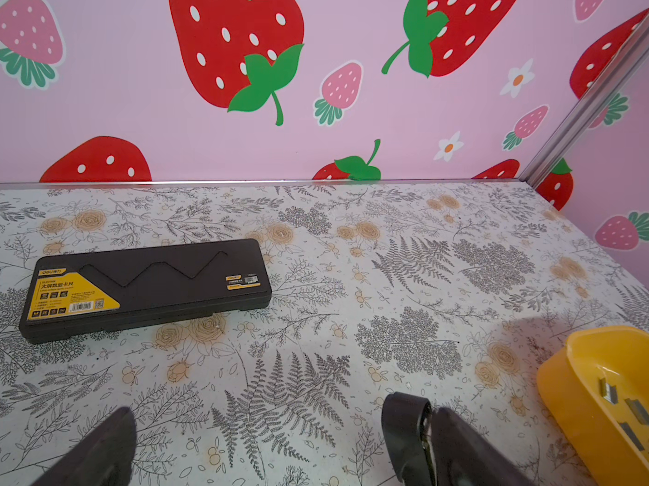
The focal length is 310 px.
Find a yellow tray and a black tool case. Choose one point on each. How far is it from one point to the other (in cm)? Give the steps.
Yellow tray: at (551, 377), depth: about 34.5 cm
Black tool case: at (152, 286), depth: about 34.3 cm
Gap in the image plane: about 45.4 cm
Depth gap = 34.5 - 34.3 = 0.2 cm
Distance = sqrt(gap in the image plane^2 + depth gap^2) = sqrt(45.4^2 + 0.2^2) = 45.4 cm
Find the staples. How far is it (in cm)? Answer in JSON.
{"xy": [638, 412], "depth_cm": 36.8}
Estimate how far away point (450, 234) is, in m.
0.534
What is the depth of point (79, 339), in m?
0.317
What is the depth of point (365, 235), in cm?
49.6
